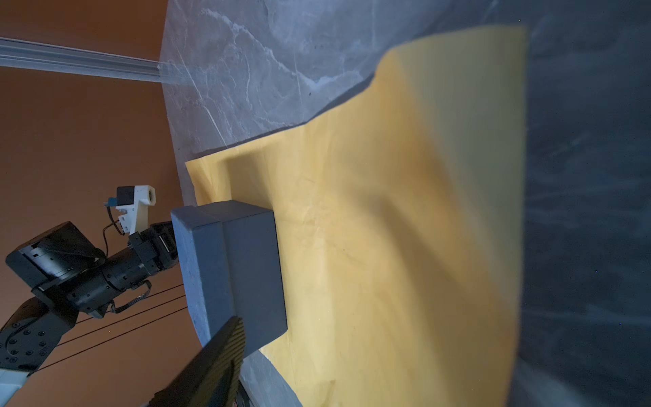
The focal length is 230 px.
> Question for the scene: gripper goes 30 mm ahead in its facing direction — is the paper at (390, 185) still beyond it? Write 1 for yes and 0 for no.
1
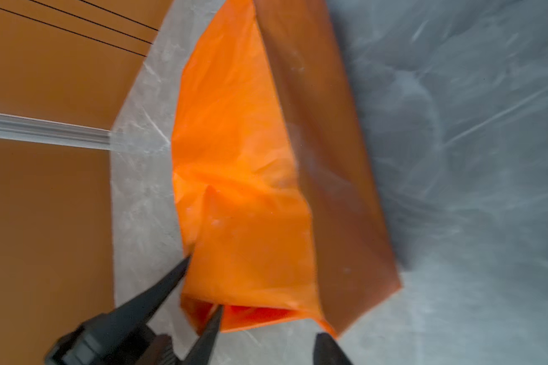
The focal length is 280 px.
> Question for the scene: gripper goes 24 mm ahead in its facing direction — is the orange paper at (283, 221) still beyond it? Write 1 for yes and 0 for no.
1
